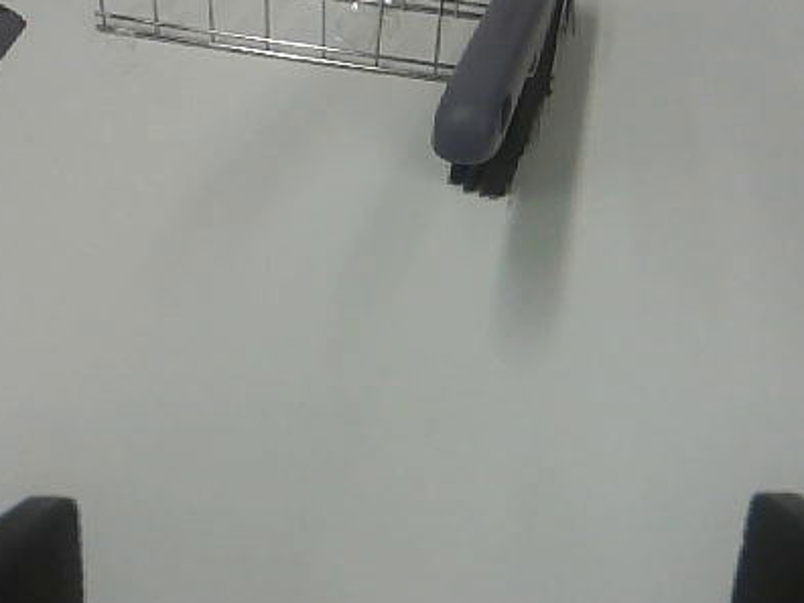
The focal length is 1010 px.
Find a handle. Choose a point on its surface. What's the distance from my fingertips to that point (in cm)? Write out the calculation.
Where the fingertips would meet: at (409, 565), depth ~ 12.0 cm
Handle: at (474, 114), depth ~ 41.4 cm
Forward = object depth - fingertip depth = 41.4 - 12.0 = 29.4 cm
Right of the fingertips ~ 2.7 cm
Down from the fingertips ~ -10.8 cm
Straight-line distance = sqrt(forward**2 + right**2 + down**2) = sqrt(29.4**2 + 2.7**2 + (-10.8)**2) = 31.4 cm
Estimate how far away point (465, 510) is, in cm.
41.4
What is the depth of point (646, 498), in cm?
42.3
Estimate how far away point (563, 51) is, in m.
0.677
